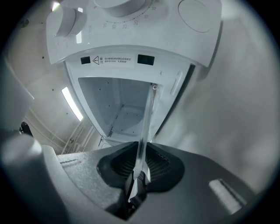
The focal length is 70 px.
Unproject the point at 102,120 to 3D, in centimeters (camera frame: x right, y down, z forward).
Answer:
(-15.9, 4.1, 24.0)

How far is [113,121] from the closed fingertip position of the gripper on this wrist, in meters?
0.287

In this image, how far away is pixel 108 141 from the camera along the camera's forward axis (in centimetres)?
27.9

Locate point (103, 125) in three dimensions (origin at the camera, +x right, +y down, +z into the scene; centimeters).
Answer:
(-16.1, 6.3, 25.1)

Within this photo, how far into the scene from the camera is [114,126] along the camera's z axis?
1.100 feet

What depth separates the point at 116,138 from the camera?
0.292 m

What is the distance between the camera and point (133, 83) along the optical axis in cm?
35.7

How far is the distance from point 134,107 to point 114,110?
5.54 inches

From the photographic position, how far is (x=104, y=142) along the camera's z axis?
26.8cm

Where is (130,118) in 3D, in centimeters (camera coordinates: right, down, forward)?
(-7.1, 4.9, 39.9)

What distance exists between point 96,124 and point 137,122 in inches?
8.98

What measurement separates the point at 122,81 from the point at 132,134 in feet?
0.973

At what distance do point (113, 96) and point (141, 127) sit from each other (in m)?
0.231

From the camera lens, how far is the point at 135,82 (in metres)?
0.352

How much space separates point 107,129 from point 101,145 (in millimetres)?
80

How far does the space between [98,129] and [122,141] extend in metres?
0.120

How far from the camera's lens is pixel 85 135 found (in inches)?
85.31

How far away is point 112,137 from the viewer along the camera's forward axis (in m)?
0.290

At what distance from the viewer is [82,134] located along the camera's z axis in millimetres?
2080

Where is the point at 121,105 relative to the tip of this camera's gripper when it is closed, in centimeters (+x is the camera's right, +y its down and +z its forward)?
(-13.5, -8.2, 33.0)
